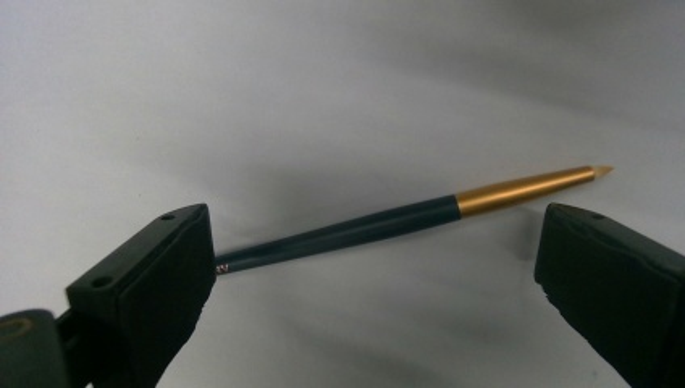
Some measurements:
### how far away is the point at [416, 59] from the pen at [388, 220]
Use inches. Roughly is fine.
2

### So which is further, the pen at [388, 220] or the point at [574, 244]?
pen at [388, 220]

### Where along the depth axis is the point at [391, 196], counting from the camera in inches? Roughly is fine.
4

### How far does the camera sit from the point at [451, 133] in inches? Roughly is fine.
4

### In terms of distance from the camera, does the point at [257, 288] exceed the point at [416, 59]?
Yes.

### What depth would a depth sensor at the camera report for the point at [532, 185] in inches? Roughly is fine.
4

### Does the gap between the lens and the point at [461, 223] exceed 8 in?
No.

